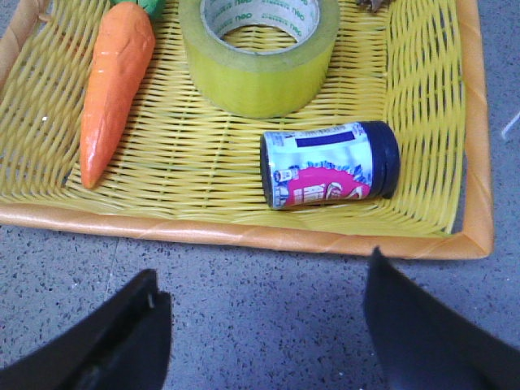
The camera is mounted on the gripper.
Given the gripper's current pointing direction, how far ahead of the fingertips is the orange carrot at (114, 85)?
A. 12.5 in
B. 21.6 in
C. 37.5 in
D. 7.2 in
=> D
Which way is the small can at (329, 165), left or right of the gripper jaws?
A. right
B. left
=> A
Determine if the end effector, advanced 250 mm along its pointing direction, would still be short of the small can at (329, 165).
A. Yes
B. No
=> B
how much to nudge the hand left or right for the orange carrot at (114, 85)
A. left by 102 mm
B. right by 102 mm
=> A
